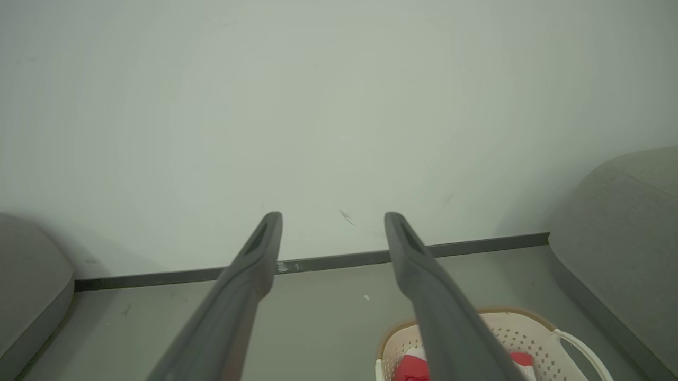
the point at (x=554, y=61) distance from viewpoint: 18.6 inches
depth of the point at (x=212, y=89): 18.8 inches
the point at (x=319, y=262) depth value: 27.4 inches
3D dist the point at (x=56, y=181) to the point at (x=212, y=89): 17.5 inches
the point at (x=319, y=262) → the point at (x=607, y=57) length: 30.4 inches
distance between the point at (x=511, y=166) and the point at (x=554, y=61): 8.9 inches
